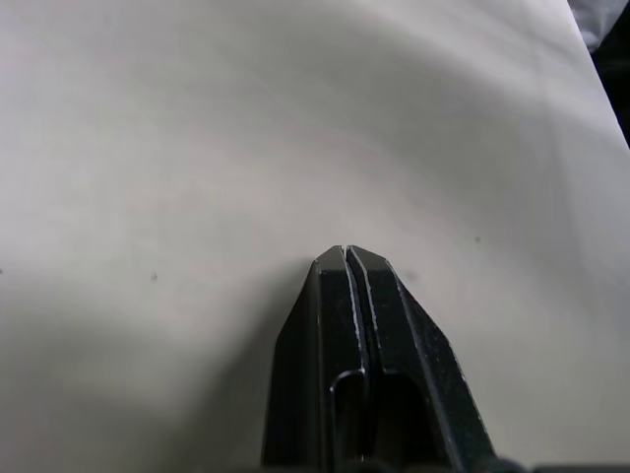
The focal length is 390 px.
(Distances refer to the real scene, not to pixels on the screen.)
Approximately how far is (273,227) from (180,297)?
30 millimetres

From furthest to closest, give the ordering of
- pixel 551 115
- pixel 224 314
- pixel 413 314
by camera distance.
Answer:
pixel 551 115 > pixel 224 314 > pixel 413 314

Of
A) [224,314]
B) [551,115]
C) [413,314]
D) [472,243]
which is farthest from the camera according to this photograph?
[551,115]

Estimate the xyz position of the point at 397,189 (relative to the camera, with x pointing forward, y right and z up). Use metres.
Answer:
(0.124, 0.026, 0.015)

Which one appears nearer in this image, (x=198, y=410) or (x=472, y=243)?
(x=198, y=410)

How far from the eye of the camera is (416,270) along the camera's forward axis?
10.6cm

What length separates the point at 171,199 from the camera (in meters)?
0.097

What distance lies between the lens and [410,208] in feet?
0.395

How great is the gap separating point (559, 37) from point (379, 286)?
314 millimetres

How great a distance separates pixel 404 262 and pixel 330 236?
0.021 m

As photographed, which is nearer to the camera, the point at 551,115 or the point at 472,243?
the point at 472,243

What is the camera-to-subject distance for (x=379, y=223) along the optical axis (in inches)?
4.54

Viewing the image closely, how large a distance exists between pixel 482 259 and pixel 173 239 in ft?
0.310

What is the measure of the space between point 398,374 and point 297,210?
2.39 inches

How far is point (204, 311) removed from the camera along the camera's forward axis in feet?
0.287

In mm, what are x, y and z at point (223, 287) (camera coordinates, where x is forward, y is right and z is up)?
(92, -22, -12)

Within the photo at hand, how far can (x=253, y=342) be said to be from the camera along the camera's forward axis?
8.8 cm

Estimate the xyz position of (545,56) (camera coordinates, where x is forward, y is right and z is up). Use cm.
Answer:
(25.1, 15.1, 11.7)

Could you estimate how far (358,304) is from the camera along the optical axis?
0.069 meters

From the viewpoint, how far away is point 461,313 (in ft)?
0.342

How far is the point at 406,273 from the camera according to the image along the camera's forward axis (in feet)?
0.342

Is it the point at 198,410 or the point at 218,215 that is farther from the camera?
the point at 218,215

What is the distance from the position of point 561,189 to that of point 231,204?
0.144m
